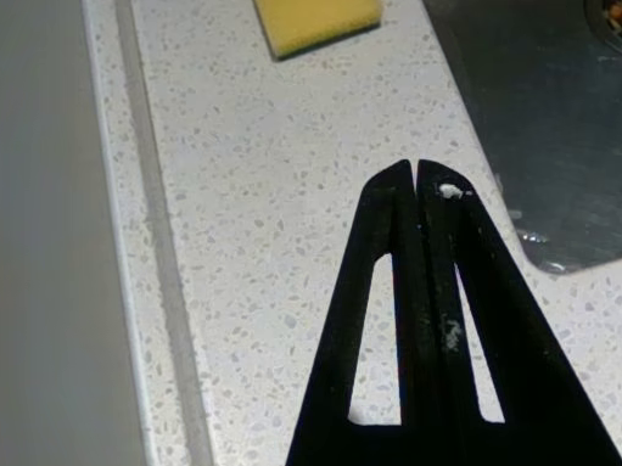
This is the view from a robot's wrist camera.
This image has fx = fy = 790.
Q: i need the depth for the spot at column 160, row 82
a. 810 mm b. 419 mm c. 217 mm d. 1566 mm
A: b
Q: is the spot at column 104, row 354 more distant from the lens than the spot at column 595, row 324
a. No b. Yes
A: a
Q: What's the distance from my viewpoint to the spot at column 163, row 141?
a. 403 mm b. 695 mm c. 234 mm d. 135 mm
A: a
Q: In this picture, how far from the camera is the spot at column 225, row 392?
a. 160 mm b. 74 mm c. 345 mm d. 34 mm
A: c
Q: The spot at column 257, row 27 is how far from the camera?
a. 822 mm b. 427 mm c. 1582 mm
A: b
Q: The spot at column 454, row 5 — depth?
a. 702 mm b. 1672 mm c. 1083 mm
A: a
